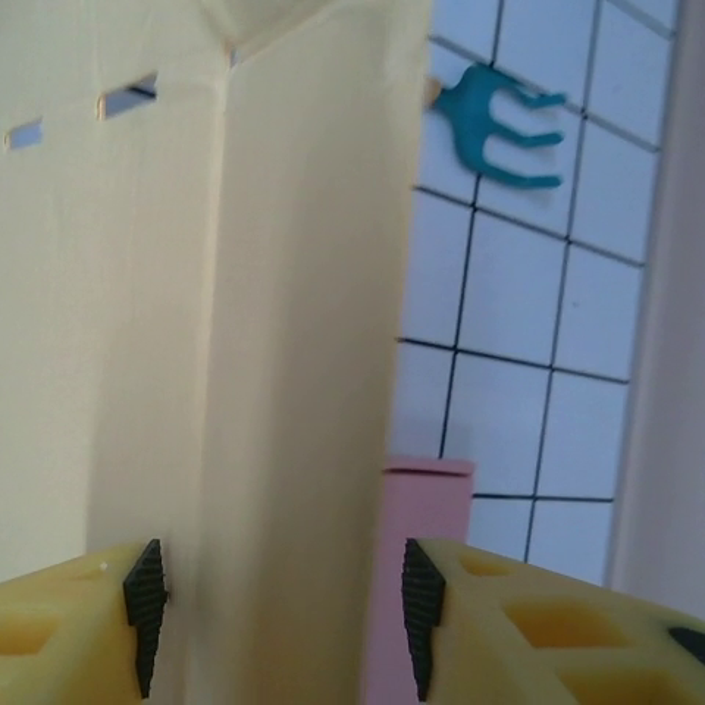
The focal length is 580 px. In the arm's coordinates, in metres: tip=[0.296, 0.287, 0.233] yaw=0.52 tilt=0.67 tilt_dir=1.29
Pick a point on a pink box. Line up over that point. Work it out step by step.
Pink box: at (425, 492)
Spot straight below the gripper: (282, 572)
Offset right in the image ≈ 0.193 m
Offset up in the image ≈ -0.049 m (as if seen from straight overhead; perspective puts the point's pixel above the landing spot)
Image right, in the arm's axes = (cos(yaw), sin(yaw)) = (cos(0.52), sin(0.52)) = (0.868, 0.497)
Image up, in the arm's axes = (-sin(yaw), cos(yaw)) = (-0.497, 0.868)
Move = offset right · image right + offset up · image up = 0.193 · (0.868, 0.497) + (-0.049) · (-0.497, 0.868) = (0.192, 0.053) m
New position = tip + move = (0.296, 0.287) + (0.192, 0.053) = (0.488, 0.340) m
Distance to move = √(0.192² + 0.053²) = 0.199 m
Already lined up (within 0.02 m)? 0.199 ≥ 0.02, so no
